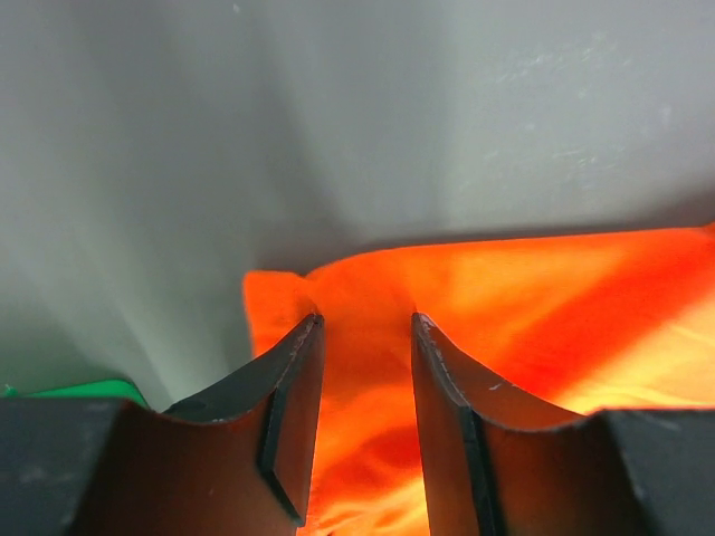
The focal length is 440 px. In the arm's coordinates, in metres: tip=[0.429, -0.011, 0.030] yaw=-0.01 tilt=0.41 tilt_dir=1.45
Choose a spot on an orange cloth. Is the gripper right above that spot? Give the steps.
Orange cloth: pixel (594, 321)
Where the gripper would land: (365, 315)
Gap right in the picture ≈ 0.079 m
Gap up in the picture ≈ -0.001 m
Picture right, in the arm's axes = (cos(yaw), sin(yaw)) = (cos(-0.01), sin(-0.01)) = (1.000, -0.010)
Picture up, in the arm's axes = (-sin(yaw), cos(yaw)) = (0.010, 1.000)
Move = gap right · picture right + gap up · picture up = 0.079 · (1.000, -0.010) + (-0.001) · (0.010, 1.000) = (0.079, -0.002) m
Goal = tip + move = (0.429, -0.011) + (0.079, -0.002) = (0.508, -0.013) m
Distance to move = √(0.079² + (-0.002)²) = 0.079 m
Lined up (within 0.02 m)? 0.079 ≥ 0.02, so no
